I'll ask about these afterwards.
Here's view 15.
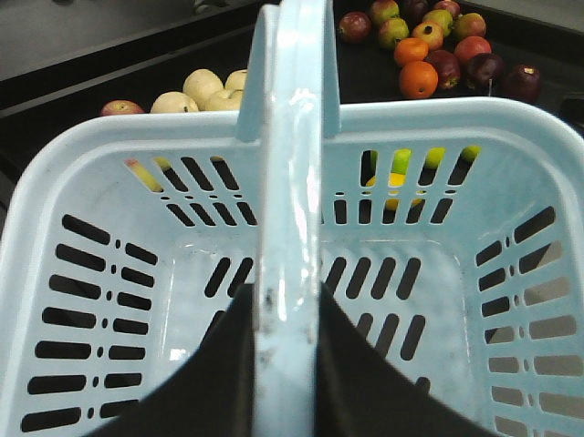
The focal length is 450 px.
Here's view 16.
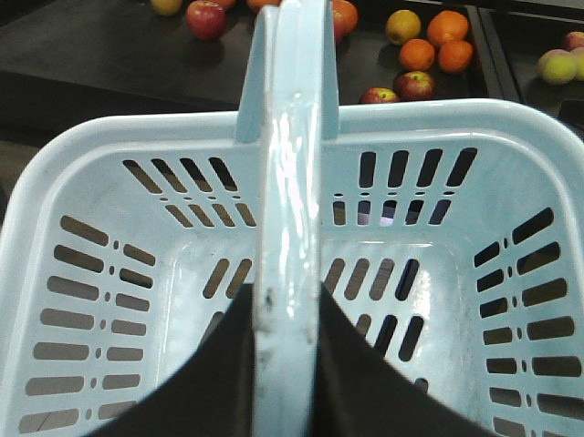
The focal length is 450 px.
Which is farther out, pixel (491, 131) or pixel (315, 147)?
pixel (491, 131)
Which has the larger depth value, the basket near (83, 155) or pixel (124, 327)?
pixel (124, 327)
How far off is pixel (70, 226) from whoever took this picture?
around 254 mm
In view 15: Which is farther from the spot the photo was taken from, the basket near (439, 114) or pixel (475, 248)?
pixel (475, 248)
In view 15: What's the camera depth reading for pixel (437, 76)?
around 907 mm
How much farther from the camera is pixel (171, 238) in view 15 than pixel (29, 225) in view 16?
121 mm
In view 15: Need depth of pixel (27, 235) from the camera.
around 222 mm
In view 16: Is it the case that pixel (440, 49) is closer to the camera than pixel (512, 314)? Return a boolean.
false
